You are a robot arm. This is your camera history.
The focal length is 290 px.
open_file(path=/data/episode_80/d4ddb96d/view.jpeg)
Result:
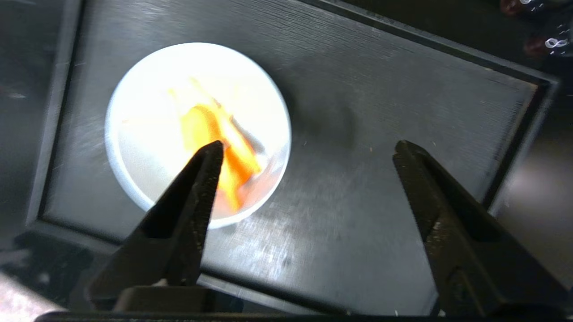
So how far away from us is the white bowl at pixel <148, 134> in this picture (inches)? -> 8.3
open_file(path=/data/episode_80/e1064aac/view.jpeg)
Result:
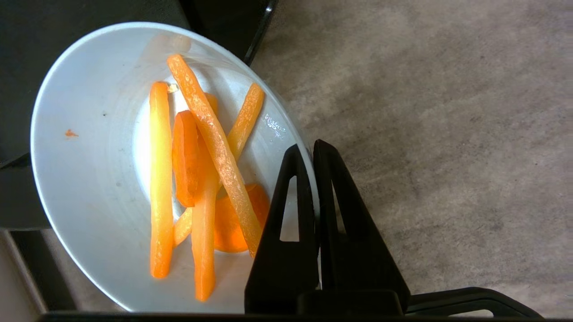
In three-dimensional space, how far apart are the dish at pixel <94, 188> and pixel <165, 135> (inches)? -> 1.9
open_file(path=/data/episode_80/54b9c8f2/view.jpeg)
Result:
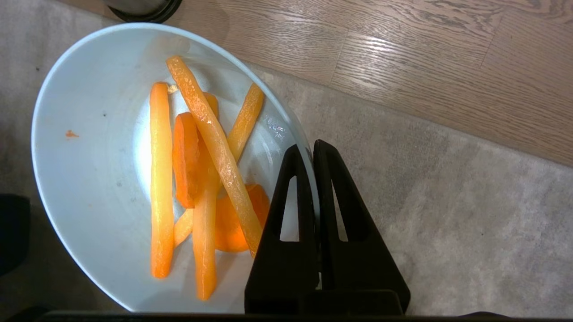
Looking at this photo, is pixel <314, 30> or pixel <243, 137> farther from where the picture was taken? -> pixel <314, 30>
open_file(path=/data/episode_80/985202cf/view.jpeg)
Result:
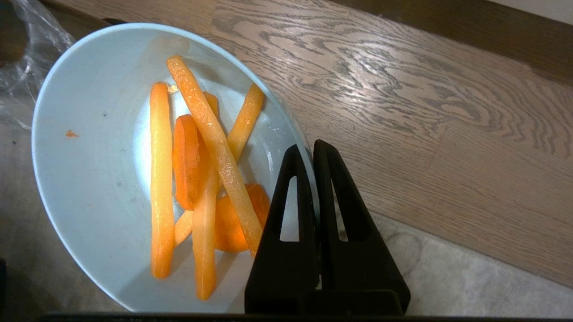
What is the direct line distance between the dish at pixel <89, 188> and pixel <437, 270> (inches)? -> 31.2
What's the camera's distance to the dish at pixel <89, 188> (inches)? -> 5.4
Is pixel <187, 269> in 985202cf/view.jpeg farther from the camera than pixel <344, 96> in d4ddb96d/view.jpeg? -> nope
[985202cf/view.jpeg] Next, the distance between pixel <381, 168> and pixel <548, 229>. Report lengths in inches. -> 16.2
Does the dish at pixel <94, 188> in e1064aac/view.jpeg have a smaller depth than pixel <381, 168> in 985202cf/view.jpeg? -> yep
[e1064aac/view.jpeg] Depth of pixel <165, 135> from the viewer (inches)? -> 5.0
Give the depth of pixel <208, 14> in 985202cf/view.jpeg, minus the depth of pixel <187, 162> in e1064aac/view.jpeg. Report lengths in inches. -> 23.2
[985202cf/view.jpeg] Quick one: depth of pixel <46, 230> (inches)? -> 34.4
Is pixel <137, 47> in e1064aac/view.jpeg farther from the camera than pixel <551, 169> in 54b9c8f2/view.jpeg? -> nope
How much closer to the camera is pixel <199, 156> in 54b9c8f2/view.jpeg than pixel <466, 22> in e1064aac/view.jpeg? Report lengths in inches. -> 19.8
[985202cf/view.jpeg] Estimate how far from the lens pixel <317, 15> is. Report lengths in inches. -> 26.1
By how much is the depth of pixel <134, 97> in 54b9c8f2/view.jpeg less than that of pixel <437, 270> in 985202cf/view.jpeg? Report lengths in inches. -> 22.7
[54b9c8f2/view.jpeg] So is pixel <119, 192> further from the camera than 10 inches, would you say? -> nope
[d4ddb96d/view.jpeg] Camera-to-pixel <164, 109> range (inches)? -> 8.3
